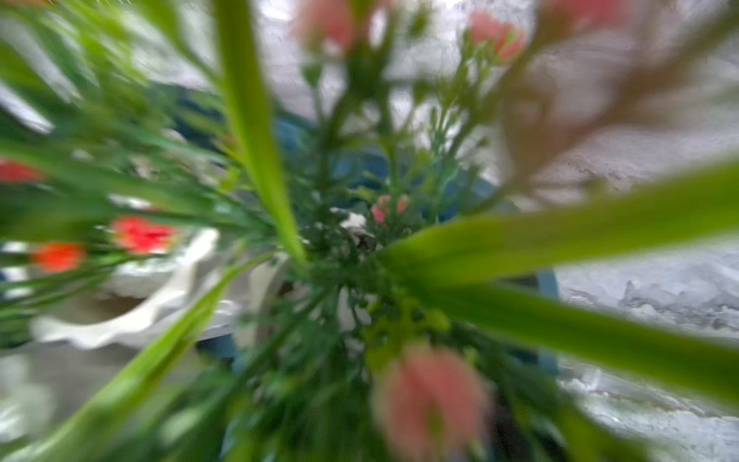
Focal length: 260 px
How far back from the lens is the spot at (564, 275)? 0.173 m
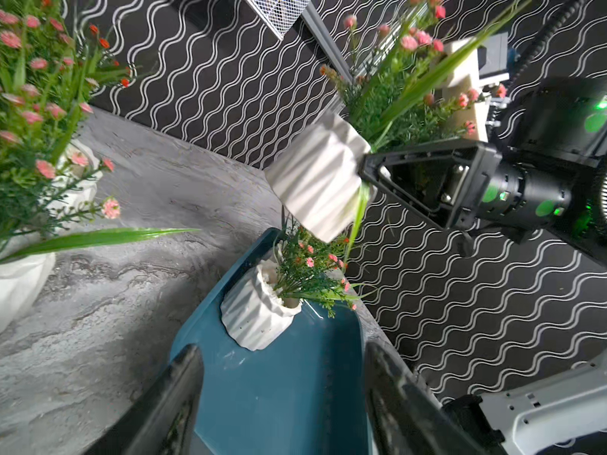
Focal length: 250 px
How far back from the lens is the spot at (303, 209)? 0.211 m
